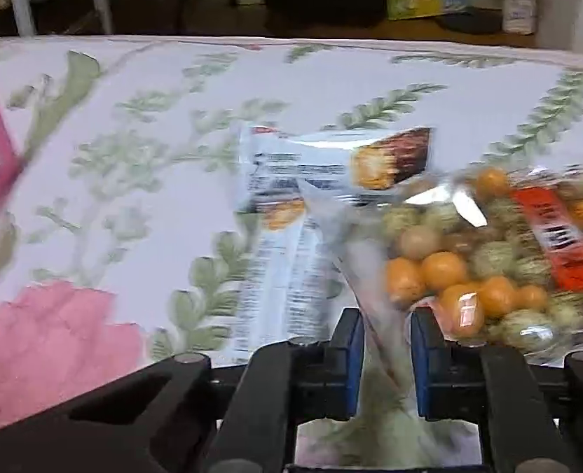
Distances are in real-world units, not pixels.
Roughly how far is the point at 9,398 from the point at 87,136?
19.4 centimetres

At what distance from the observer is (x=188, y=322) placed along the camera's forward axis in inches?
8.47

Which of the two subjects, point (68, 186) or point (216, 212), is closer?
point (216, 212)

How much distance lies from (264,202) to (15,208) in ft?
0.508

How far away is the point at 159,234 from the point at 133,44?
28.2cm

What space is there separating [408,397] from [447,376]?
0.089m

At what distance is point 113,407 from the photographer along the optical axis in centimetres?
8.3

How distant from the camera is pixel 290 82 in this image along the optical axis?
0.358 meters

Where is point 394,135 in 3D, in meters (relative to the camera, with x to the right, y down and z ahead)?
(0.048, -0.048, 0.241)

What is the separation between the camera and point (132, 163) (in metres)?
0.302

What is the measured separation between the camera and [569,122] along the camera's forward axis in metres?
0.288

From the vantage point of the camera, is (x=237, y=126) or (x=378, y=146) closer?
(x=378, y=146)

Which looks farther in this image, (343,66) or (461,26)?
(461,26)

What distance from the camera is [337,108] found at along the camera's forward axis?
0.324 m

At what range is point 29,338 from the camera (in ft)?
0.701

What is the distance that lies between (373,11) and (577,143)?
135.2cm

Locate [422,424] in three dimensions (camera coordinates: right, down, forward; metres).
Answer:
(0.043, 0.066, 0.170)

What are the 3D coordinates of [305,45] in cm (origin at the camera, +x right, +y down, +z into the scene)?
(0.9, -15.6, 41.3)

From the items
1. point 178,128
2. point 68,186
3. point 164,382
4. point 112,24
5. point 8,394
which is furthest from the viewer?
point 112,24

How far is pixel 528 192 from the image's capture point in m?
0.208

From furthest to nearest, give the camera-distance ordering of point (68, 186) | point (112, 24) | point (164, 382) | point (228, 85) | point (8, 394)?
point (112, 24) > point (228, 85) > point (68, 186) > point (8, 394) > point (164, 382)

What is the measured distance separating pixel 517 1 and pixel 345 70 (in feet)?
4.421

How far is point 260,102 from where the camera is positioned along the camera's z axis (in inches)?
13.30
